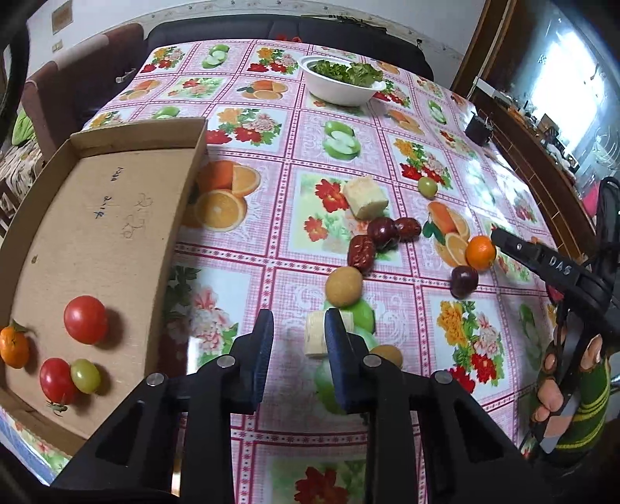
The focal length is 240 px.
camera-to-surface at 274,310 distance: 15.8 centimetres.
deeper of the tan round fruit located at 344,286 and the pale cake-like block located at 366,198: The pale cake-like block.
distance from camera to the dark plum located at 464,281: 17.3 centimetres.
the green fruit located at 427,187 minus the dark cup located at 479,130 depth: -12.8 centimetres.
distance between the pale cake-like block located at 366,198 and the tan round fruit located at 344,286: 8.3 centimetres.
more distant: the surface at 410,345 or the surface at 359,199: The surface at 359,199.
